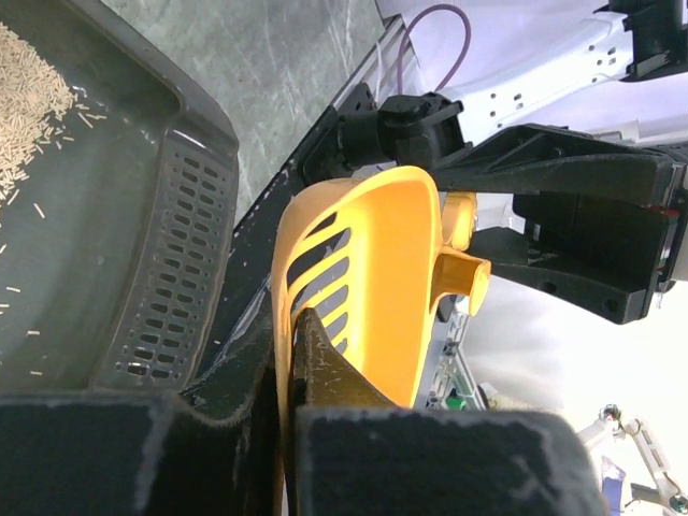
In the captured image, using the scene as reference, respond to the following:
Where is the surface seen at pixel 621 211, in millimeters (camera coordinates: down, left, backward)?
(-24, -144, -250)

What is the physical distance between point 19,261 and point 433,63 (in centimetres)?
69.5

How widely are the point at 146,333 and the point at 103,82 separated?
0.178m

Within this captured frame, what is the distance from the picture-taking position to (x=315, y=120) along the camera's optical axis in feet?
1.808

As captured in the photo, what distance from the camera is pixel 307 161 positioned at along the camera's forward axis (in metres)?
0.525

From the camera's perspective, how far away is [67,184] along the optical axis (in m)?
0.301

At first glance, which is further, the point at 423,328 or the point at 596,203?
the point at 596,203

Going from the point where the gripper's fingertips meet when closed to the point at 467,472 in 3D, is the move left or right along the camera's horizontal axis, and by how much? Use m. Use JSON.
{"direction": "right", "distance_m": 0.024}

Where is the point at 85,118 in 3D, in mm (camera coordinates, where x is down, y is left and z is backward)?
(-98, 182, -313)

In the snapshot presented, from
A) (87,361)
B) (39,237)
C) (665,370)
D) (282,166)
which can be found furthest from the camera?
(665,370)

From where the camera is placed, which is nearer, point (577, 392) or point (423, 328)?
point (423, 328)

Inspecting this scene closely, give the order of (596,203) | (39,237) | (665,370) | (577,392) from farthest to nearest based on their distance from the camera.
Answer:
(577,392) > (665,370) > (39,237) > (596,203)

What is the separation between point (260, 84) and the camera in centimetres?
46.9

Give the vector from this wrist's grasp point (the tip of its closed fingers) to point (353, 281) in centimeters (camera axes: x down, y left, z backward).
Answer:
(-1.0, -1.9, -3.0)

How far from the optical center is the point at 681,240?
23.9 cm

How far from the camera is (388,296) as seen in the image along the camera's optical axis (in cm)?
18.3

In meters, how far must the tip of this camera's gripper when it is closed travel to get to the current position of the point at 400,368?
0.061

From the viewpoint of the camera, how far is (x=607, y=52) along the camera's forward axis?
19.21 inches

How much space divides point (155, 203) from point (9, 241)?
91 millimetres

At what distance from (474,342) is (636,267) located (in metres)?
0.977

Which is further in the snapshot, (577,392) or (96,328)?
(577,392)

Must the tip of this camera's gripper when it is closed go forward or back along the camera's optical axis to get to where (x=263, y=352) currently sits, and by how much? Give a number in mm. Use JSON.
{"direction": "back", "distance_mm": 48}

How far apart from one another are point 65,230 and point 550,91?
47.7 centimetres

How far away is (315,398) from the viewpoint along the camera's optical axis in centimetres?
7.7

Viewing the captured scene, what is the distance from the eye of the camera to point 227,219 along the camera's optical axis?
32.9 centimetres

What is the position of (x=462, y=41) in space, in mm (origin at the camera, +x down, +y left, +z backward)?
(-338, -184, -735)

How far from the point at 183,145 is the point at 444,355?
0.686m
